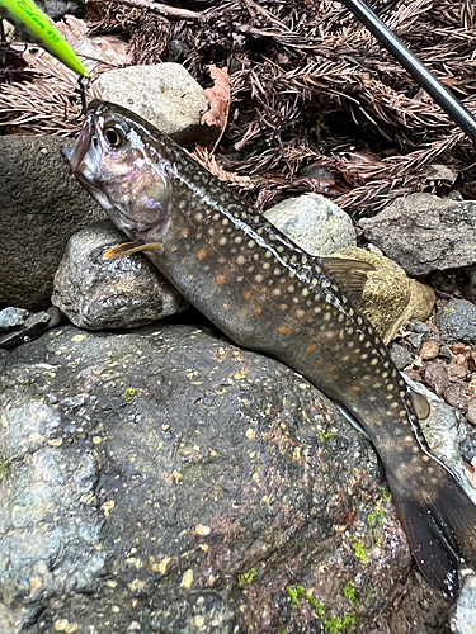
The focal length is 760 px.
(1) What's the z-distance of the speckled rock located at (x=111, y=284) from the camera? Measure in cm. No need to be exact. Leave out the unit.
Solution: 31
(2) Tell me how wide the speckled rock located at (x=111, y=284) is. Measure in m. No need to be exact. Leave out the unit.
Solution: 0.05
